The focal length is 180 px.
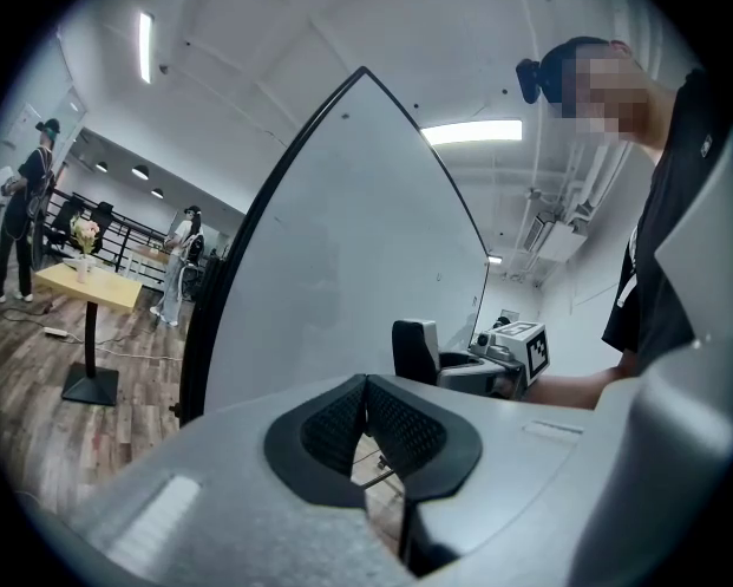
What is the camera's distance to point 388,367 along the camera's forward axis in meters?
0.526

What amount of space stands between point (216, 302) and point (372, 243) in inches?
13.18

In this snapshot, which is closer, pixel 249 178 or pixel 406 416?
pixel 406 416

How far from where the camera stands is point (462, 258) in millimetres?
783

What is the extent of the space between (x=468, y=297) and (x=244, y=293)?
1.001 m

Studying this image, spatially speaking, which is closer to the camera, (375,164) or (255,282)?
(255,282)

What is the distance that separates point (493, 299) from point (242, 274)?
5265 mm

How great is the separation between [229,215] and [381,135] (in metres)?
4.305

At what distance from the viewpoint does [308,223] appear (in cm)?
30.7

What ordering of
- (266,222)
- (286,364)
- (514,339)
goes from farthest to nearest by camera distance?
(286,364) → (266,222) → (514,339)

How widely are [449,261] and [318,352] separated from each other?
2.002 ft

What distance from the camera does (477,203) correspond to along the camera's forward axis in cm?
284.4

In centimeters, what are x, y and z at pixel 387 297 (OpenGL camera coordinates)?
(5.7, -1.0, -47.5)

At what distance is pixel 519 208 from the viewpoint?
237.5cm

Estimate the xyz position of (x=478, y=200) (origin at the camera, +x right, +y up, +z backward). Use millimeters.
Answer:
(2086, 1728, -2755)

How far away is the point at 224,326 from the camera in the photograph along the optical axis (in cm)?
24.0

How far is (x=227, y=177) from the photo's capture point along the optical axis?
101.95 inches

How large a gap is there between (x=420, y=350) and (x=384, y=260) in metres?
0.303

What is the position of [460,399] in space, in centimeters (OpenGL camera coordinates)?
(4.2, -4.8, -6.8)

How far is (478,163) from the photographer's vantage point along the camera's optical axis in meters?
2.096

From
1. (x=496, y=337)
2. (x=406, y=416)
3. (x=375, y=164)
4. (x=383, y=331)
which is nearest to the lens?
(x=406, y=416)

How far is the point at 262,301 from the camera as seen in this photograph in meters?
0.277

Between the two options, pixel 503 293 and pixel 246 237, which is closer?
pixel 246 237
